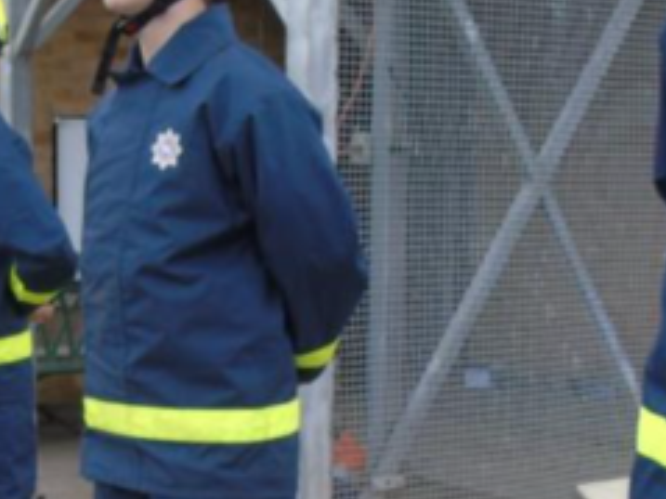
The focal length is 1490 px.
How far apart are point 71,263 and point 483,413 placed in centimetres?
213

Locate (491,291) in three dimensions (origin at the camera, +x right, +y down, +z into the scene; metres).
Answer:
(0.57, 0.15, 5.44)

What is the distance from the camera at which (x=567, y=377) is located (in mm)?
5739

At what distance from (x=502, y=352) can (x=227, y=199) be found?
2.71 meters

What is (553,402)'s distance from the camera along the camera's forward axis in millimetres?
5687

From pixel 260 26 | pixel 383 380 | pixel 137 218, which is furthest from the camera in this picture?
pixel 260 26

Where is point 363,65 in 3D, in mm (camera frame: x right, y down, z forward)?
(99, -618, 5090)

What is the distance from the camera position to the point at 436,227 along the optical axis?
5.29 m

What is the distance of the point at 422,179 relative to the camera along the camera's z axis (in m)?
5.23

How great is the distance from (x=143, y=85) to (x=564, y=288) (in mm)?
2924

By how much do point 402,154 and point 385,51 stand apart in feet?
1.17

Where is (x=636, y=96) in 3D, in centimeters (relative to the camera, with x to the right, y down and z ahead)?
(115, -58, 587)

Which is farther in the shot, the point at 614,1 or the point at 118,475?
the point at 614,1

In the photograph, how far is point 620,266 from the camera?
585 centimetres

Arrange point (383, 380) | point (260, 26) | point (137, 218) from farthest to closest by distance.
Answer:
point (260, 26), point (383, 380), point (137, 218)

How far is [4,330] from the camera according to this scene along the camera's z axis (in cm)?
390

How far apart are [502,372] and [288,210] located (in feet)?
8.90

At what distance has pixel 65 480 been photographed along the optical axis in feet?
25.2

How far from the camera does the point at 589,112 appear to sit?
5.72m

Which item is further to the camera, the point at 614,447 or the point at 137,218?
the point at 614,447

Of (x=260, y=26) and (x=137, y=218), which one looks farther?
(x=260, y=26)

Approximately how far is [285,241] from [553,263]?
2.82 m

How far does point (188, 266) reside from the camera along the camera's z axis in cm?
296
